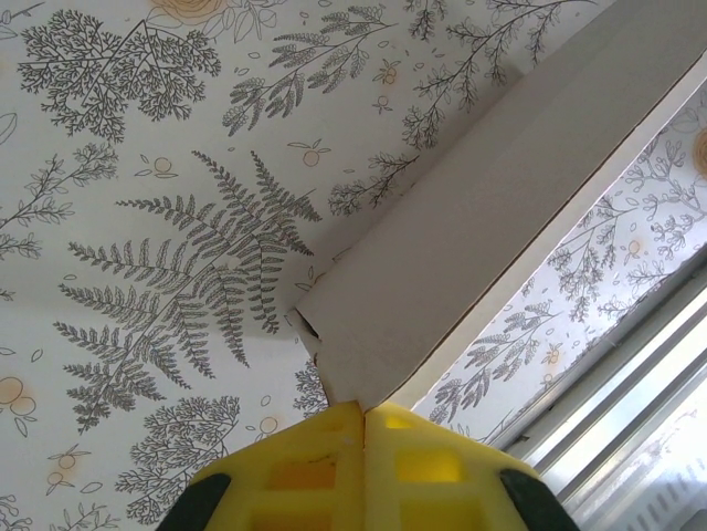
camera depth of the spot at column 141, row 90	20 centimeters.
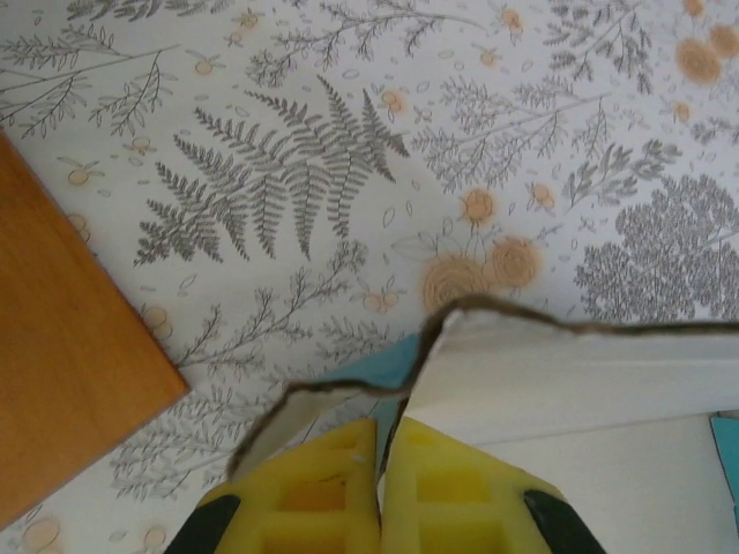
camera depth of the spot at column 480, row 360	22 centimeters.
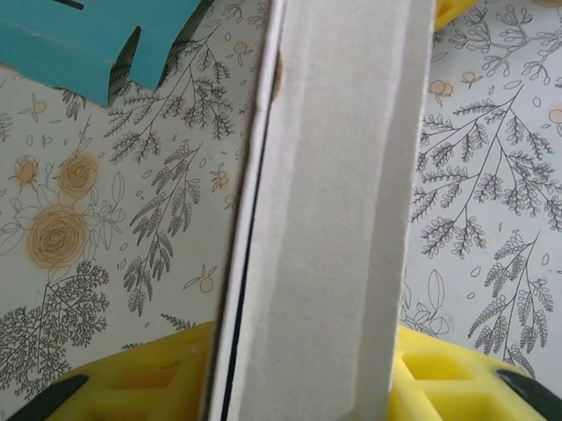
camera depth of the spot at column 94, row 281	20 centimeters.
